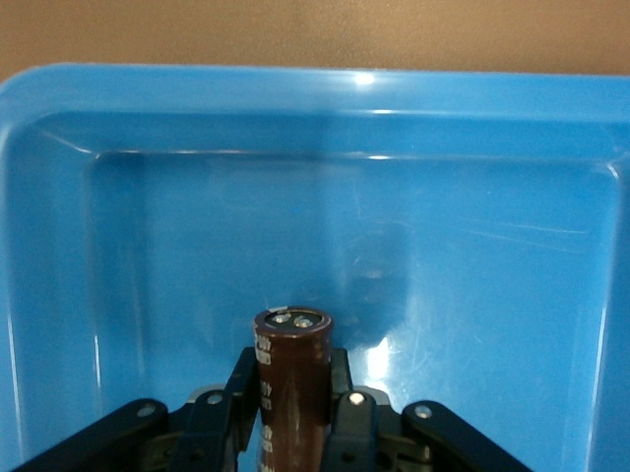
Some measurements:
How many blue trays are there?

One blue tray.

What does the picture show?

A black gripper holds a brown cylindrical capacitor with pale markings over an otherwise empty, shiny blue plastic tray on a brown surface.

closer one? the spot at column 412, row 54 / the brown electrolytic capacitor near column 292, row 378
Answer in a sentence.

From the camera's viewpoint, the closer of the spot at column 412, row 54 and the brown electrolytic capacitor near column 292, row 378 is the brown electrolytic capacitor near column 292, row 378.

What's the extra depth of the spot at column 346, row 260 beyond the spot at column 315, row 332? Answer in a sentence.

Along the optical axis, the spot at column 346, row 260 is offset behind the spot at column 315, row 332 by 28 mm.

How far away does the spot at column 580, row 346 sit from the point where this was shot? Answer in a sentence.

Along the camera's viewing axis, the spot at column 580, row 346 is 164 mm out.

